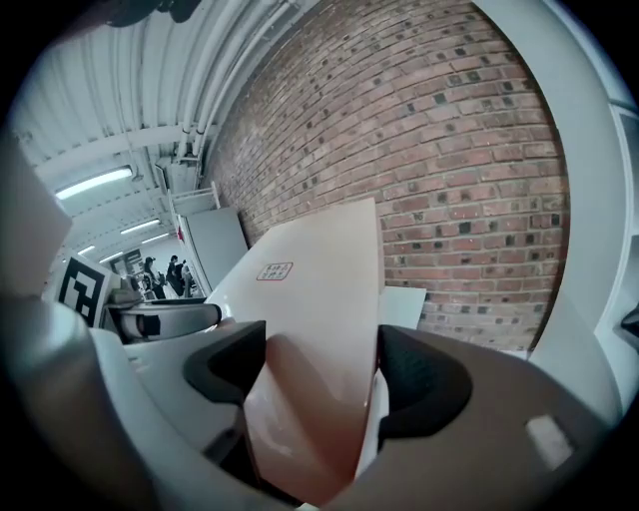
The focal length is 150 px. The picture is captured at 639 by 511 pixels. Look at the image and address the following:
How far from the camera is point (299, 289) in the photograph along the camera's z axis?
109mm

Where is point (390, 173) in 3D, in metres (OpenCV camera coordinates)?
(0.270, -0.308, 0.515)

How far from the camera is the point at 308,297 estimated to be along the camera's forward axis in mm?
103

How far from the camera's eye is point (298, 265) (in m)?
0.126

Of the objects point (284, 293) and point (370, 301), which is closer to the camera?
point (370, 301)

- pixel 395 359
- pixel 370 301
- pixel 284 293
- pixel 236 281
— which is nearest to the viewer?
pixel 395 359

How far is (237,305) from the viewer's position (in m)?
0.125

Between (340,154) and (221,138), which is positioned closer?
(340,154)

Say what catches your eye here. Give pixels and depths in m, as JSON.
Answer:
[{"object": "curved folder", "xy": [319, 259], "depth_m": 0.121}]

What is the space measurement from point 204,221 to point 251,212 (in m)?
0.456

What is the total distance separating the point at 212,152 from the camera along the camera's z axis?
1.657 meters

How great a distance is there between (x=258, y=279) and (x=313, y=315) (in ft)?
0.230

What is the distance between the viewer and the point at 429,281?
0.549m

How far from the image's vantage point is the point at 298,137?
71.7cm

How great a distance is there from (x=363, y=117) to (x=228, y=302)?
0.752 metres

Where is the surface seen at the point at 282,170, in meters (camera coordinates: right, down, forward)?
(-0.253, -0.530, 0.883)

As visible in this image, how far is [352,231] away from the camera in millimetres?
130

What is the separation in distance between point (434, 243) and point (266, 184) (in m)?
1.113
